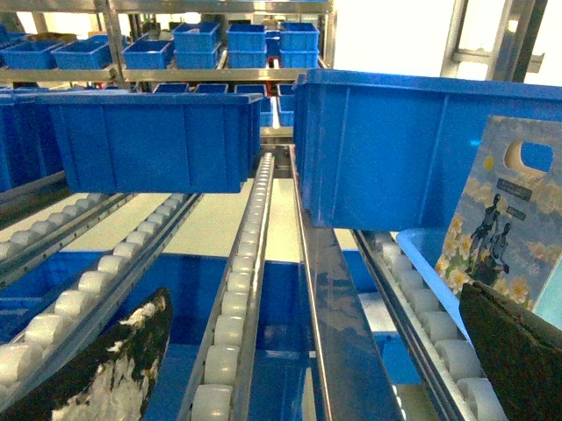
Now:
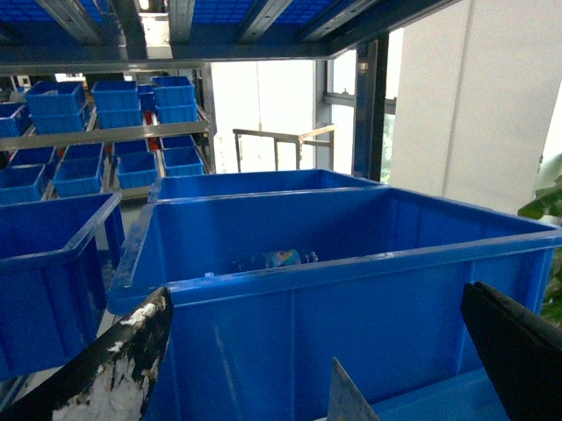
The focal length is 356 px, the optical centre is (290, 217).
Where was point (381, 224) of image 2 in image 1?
hidden
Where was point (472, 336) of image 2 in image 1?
on the gripper
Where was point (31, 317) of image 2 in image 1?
[207, 148]
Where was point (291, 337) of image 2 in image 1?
[434, 142]
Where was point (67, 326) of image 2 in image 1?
[229, 163]
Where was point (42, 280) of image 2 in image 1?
[220, 119]
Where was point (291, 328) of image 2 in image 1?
[435, 133]
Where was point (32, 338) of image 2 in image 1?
[205, 166]
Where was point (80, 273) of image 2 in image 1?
[245, 121]
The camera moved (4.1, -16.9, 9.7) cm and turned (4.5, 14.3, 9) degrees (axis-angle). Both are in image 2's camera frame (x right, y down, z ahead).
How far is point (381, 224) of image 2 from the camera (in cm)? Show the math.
In image 1: hidden, so can't triangulate
Depth ≈ 71.9 cm
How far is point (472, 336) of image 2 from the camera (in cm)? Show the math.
In image 1: it moves with the camera, so can't triangulate
Depth ≈ 9.8 cm
